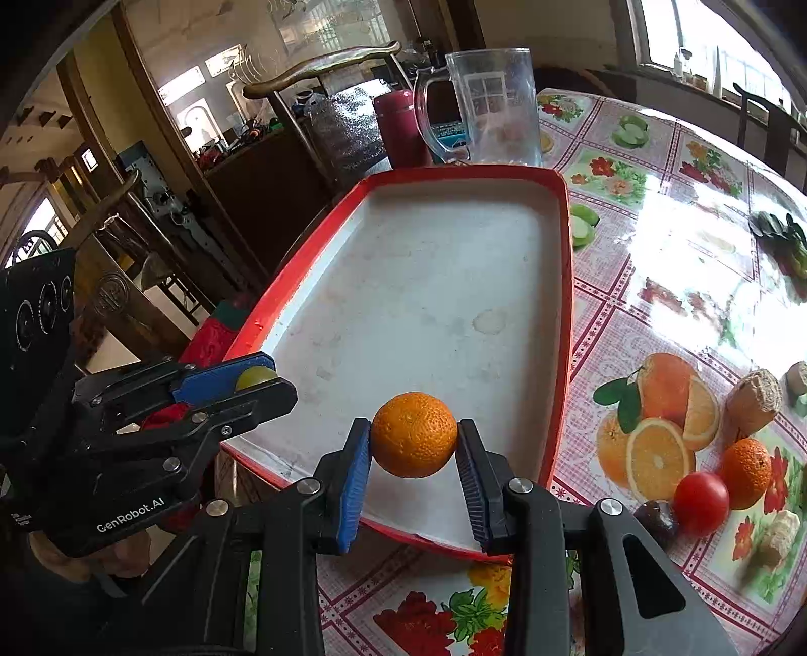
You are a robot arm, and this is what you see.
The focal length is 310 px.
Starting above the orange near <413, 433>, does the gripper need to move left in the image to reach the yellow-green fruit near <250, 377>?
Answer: Yes
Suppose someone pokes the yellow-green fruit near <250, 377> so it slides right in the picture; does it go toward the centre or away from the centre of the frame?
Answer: Toward the centre
